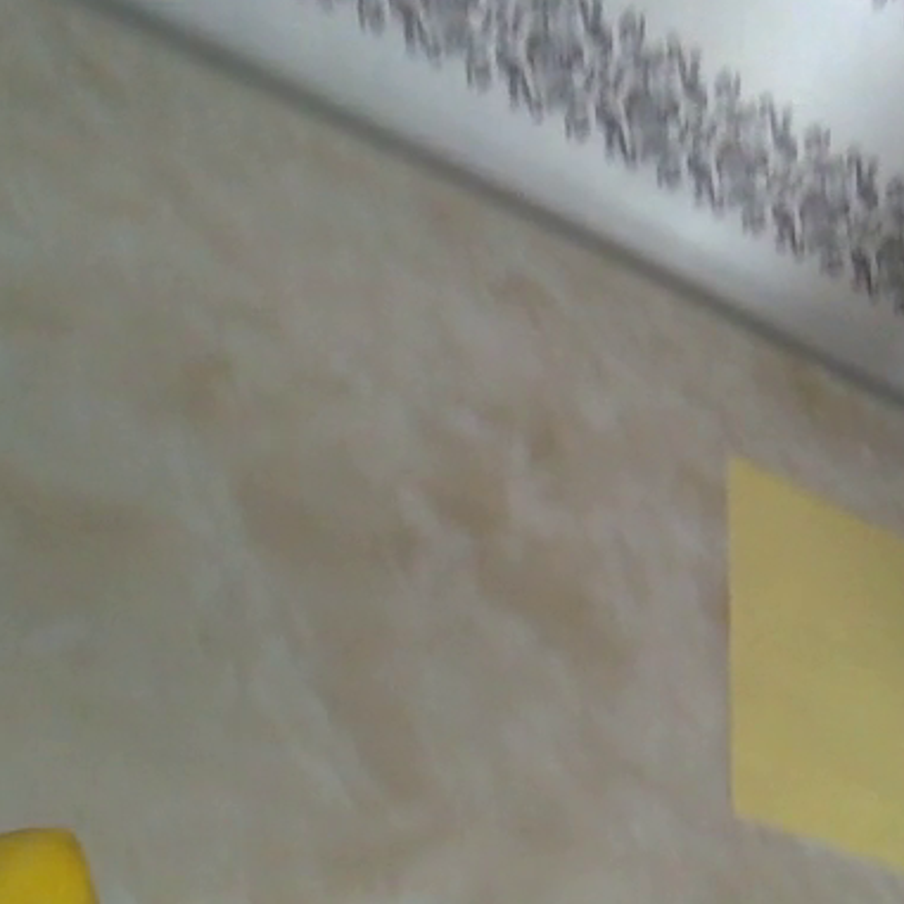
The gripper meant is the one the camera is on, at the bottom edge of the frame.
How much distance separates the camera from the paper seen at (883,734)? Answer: 42.6 centimetres.
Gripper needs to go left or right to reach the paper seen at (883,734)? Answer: Right.
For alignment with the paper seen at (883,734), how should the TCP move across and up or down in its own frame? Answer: Right 15.0 centimetres, down 19.4 centimetres.
